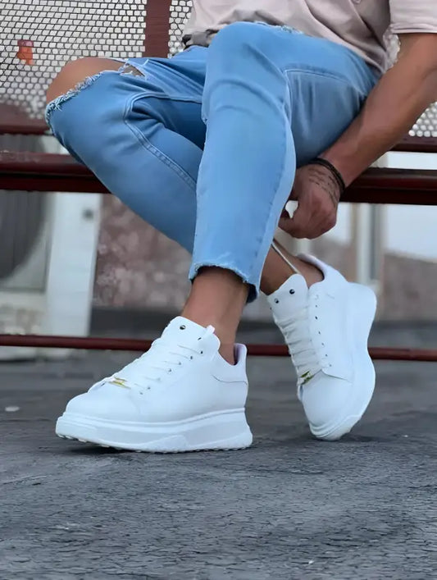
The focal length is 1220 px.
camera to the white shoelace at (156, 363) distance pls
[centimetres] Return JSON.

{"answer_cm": 163.5}

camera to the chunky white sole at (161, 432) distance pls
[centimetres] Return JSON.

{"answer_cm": 161.5}

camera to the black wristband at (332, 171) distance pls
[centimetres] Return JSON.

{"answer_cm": 185.6}

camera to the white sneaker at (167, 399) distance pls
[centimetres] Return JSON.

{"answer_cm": 162.3}

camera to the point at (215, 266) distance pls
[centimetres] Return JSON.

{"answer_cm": 163.2}

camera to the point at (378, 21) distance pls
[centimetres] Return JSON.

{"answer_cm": 199.2}

